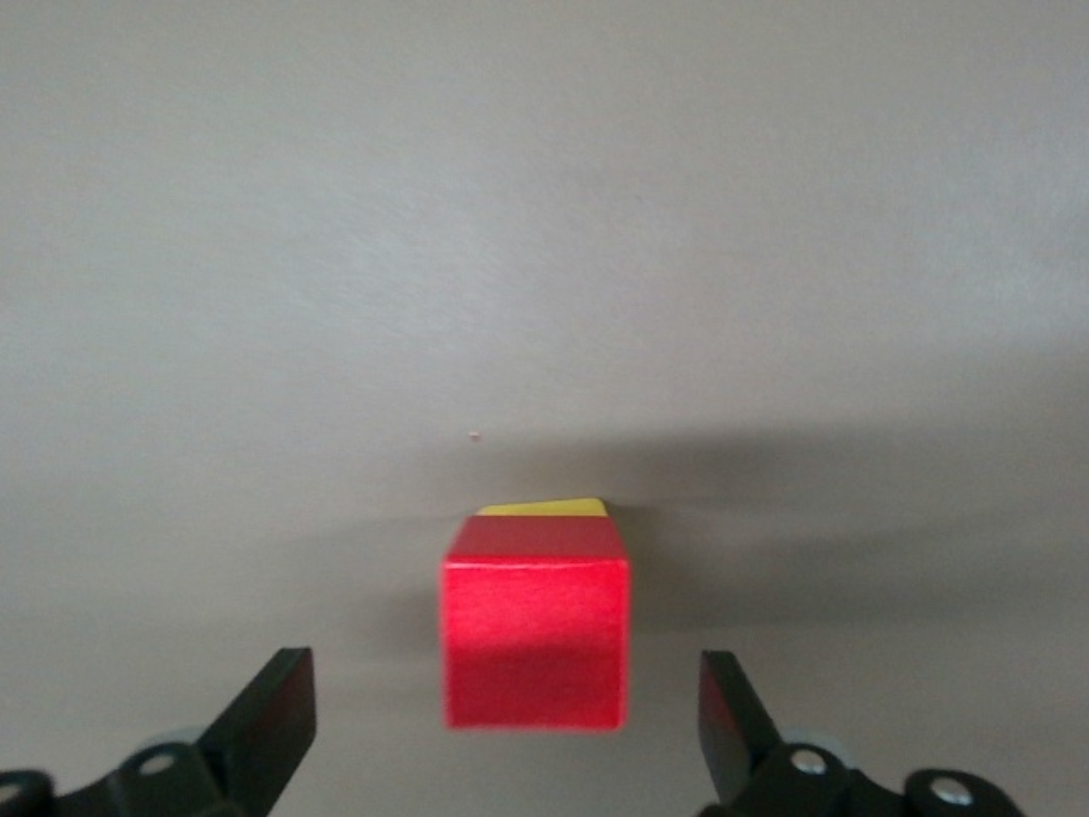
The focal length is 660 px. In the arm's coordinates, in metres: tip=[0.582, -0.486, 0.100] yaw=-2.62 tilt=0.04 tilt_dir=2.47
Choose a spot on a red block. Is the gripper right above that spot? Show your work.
Red block: at (533, 637)
Going straight down, the gripper lands at: (511, 634)
Offset right in the picture ≈ 0.006 m
Offset up in the picture ≈ -0.001 m
Picture right, in the arm's axes = (cos(yaw), sin(yaw)) = (cos(-2.62), sin(-2.62)) = (-0.867, -0.498)
Picture up, in the arm's axes = (-sin(yaw), cos(yaw)) = (0.498, -0.867)
Move = offset right × picture right + offset up × picture up = 0.006 × (-0.867, -0.498) + (-0.001) × (0.498, -0.867) = (-0.006, -0.002) m
Target = tip + move = (0.582, -0.486) + (-0.006, -0.002) = (0.576, -0.488) m
Distance to move = √((-0.006)² + (-0.002)²) = 0.006 m
Lined up (within 0.02 m)? 0.006 < 0.02, so yes
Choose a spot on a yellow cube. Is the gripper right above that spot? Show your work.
Yellow cube: at (540, 508)
Going straight down, the gripper lands at: (511, 634)
Offset right in the picture ≈ 0.009 m
Offset up in the picture ≈ 0.011 m
Picture right, in the arm's axes = (cos(yaw), sin(yaw)) = (cos(-2.62), sin(-2.62)) = (-0.867, -0.498)
Picture up, in the arm's axes = (-sin(yaw), cos(yaw)) = (0.498, -0.867)
Move = offset right × picture right + offset up × picture up = 0.009 × (-0.867, -0.498) + 0.011 × (0.498, -0.867) = (-0.002, -0.014) m
Target = tip + move = (0.582, -0.486) + (-0.002, -0.014) = (0.580, -0.500) m
Distance to move = √((-0.002)² + (-0.014)²) = 0.014 m
Lined up (within 0.02 m)? 0.014 < 0.02, so yes
